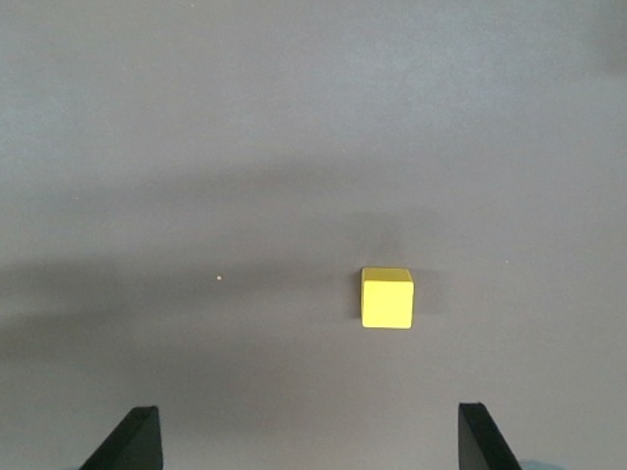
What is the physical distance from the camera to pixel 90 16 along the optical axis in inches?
20.05

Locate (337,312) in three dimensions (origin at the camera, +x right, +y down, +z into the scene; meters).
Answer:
(0.027, 0.085, 0.562)

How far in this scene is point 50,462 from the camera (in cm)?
63.2

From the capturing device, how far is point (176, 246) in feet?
1.831

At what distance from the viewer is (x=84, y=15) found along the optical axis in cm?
51.0

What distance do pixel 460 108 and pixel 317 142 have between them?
0.487 ft

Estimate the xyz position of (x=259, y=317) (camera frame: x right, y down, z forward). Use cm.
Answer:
(-5.9, 9.2, 57.0)

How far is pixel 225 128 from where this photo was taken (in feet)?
1.722

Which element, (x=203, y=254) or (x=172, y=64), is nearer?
(x=172, y=64)

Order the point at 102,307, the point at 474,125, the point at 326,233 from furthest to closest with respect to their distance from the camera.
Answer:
the point at 102,307
the point at 326,233
the point at 474,125

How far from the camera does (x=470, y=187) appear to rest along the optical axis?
519 millimetres

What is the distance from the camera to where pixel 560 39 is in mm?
479

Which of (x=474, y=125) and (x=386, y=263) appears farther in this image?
(x=386, y=263)

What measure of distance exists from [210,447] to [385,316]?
10.92 inches

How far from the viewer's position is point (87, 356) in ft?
1.955

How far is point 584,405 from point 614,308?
0.121m

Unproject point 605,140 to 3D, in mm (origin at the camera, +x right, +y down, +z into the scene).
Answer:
(298, -96, 497)

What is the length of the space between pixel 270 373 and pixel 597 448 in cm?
39.5

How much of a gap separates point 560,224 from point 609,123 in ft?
0.368

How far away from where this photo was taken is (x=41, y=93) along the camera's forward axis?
0.530 m

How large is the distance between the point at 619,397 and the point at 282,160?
467 mm

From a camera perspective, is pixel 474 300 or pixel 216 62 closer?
pixel 216 62

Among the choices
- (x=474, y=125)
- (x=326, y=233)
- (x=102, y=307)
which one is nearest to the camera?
(x=474, y=125)
